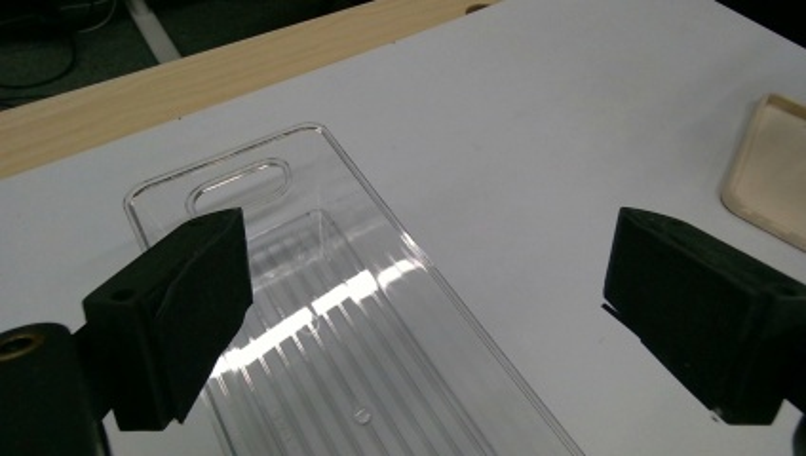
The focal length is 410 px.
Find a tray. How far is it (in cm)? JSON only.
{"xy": [365, 369], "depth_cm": 22.1}
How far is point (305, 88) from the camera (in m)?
0.339
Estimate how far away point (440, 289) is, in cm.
25.2
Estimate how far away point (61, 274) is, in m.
0.235
